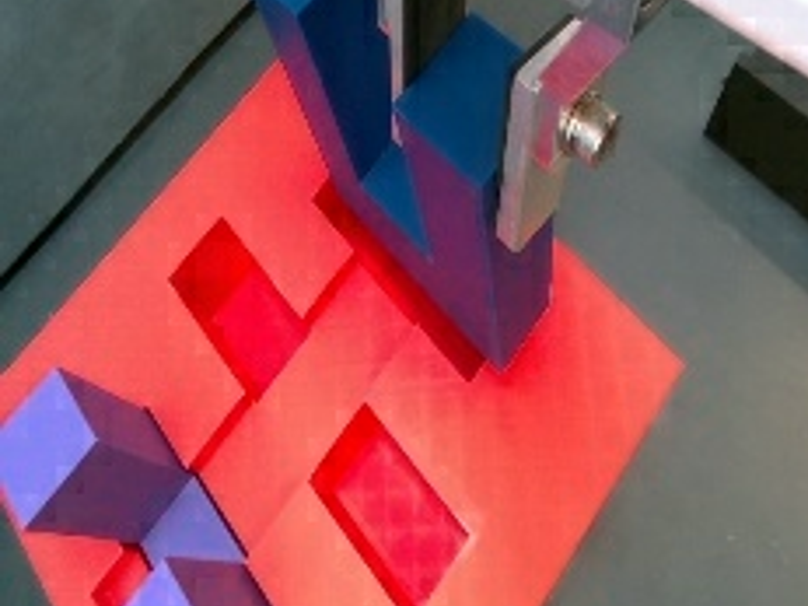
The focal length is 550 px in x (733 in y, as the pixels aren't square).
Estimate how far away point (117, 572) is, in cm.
22.9
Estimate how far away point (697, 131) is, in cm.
31.8
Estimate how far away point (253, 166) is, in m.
0.276
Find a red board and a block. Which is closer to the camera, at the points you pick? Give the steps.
Red board: at (306, 397), depth ≈ 24.9 cm
Block: at (75, 457), depth ≈ 18.3 cm
Compare the depths: 18.3 < 24.9
Closer to the camera: block
